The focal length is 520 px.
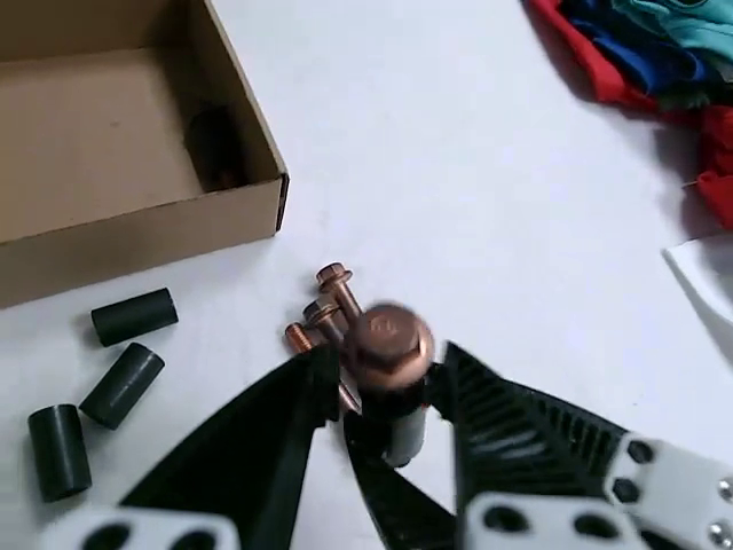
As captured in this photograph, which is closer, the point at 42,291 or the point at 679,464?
the point at 679,464

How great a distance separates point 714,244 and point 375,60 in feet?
0.89

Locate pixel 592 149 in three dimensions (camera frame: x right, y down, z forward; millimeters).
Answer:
(168, -93, 386)

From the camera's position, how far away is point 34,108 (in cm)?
29.1

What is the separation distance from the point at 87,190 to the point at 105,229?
0.07 metres

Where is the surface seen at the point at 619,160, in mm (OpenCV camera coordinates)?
(188, -84, 386)

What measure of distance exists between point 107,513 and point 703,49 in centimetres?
44.2

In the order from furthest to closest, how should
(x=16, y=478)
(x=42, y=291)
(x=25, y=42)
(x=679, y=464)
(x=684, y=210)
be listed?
(x=684, y=210)
(x=25, y=42)
(x=42, y=291)
(x=16, y=478)
(x=679, y=464)

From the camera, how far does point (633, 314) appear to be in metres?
0.32

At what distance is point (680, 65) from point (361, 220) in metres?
0.27

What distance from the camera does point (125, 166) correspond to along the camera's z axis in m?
0.29

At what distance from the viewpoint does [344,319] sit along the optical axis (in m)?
0.27

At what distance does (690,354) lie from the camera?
31.9 cm

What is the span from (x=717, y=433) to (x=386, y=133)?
0.27 m

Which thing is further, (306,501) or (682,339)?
(682,339)

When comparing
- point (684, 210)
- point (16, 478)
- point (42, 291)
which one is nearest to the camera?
point (16, 478)

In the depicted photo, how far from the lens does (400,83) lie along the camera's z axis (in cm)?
37.5

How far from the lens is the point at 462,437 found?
0.318 feet

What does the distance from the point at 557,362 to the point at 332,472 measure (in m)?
0.14

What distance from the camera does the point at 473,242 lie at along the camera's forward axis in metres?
0.33

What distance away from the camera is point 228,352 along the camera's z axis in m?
0.26

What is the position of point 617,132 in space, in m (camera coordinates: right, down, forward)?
(0.194, -0.109, 0.401)

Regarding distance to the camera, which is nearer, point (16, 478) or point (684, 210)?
point (16, 478)
